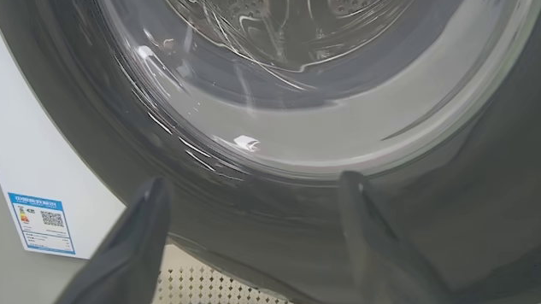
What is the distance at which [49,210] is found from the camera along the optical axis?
497mm

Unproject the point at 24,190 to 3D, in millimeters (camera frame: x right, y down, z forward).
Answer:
(-276, 43, 476)

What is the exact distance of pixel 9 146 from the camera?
1.422ft

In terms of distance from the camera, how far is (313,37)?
38.0 centimetres

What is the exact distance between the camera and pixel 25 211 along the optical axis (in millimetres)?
500

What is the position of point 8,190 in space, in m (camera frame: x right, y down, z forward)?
(-0.295, 0.043, 0.477)

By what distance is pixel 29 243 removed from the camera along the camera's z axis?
54.1cm

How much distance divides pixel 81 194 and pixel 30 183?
0.185 feet

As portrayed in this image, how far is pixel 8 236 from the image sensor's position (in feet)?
1.89

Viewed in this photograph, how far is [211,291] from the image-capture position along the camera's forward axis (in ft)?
1.68

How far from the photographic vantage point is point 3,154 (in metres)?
0.44

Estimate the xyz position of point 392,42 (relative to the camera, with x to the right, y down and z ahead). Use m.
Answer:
(0.106, -0.095, 0.361)

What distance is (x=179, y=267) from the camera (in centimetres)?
49.2
